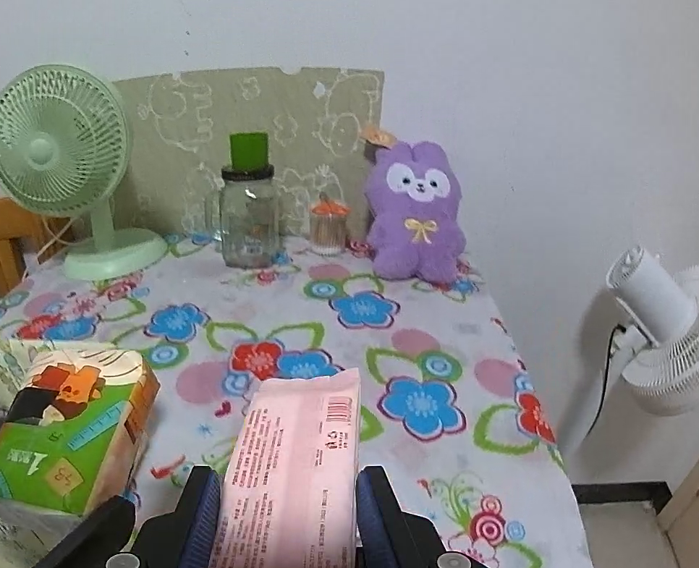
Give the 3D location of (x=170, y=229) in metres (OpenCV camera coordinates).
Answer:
(-0.315, -0.106, 0.751)

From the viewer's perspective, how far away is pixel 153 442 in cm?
32.1

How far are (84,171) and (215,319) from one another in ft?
0.858

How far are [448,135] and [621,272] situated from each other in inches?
14.07

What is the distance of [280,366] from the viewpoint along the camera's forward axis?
428 millimetres

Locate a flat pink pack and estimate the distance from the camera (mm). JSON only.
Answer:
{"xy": [297, 472], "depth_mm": 118}

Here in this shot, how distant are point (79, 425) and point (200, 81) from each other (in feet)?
2.152

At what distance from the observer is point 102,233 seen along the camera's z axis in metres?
0.618

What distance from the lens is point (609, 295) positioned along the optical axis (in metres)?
0.794

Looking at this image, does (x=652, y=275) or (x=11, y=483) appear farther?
(x=652, y=275)

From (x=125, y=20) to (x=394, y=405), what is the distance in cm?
71.1

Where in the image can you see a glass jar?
(249, 218)

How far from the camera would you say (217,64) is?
2.069 ft

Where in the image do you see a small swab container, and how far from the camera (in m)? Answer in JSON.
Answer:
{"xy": [329, 229], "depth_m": 0.667}

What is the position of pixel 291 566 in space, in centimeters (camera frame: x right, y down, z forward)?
(-1.3, 6.9, 9.3)

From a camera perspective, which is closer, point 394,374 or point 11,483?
point 11,483

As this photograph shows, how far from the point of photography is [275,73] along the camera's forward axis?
642mm

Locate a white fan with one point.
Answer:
(681, 334)

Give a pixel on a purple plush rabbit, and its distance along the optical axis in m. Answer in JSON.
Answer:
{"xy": [417, 210], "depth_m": 0.609}

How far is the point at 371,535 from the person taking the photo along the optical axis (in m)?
0.091

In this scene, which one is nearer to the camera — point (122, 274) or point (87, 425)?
point (87, 425)

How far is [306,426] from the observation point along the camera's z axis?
13.5cm

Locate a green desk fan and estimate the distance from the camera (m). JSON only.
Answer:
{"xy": [58, 160], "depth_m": 0.462}
